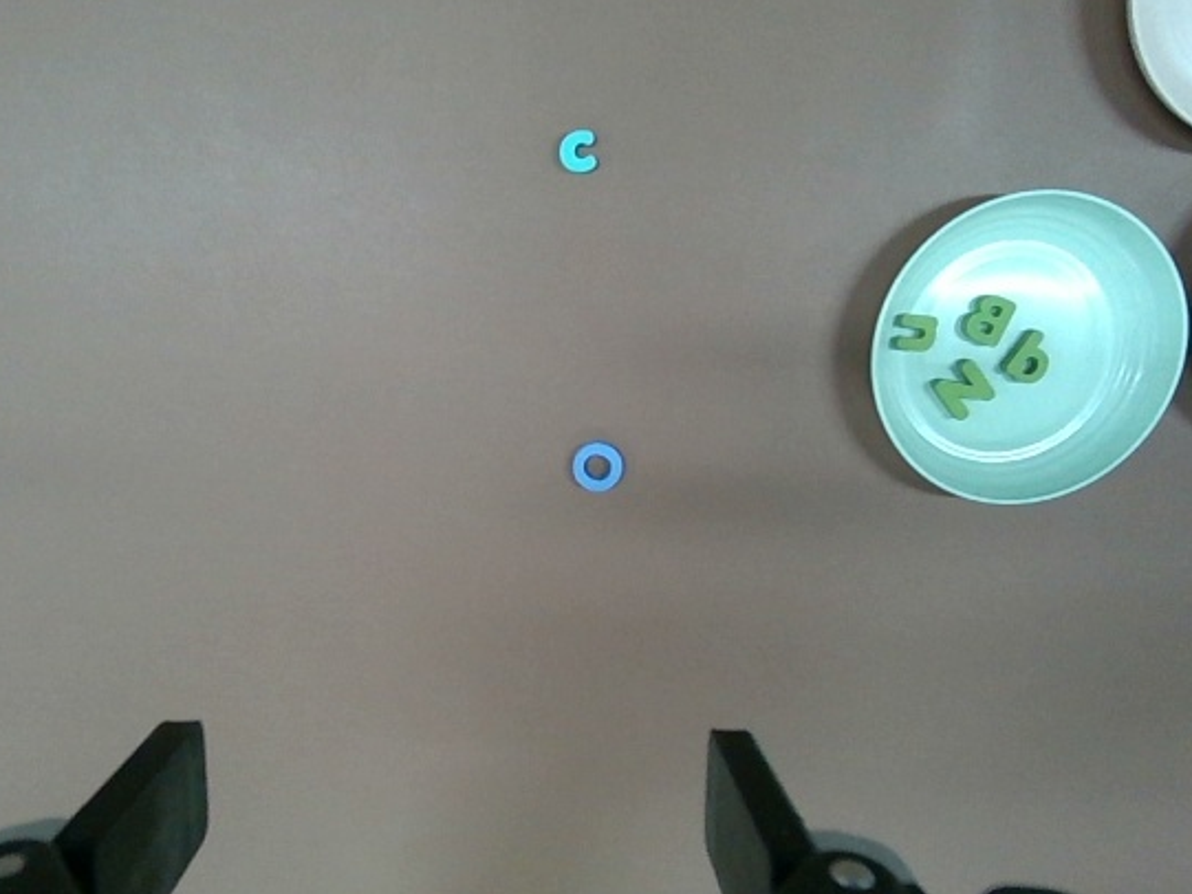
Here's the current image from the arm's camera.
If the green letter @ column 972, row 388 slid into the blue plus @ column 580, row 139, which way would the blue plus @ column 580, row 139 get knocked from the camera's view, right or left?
left

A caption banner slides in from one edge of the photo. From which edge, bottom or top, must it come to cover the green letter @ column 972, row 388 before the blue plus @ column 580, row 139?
bottom

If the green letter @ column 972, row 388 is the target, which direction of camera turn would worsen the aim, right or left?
left

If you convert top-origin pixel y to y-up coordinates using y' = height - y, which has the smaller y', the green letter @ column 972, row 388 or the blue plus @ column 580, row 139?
the green letter

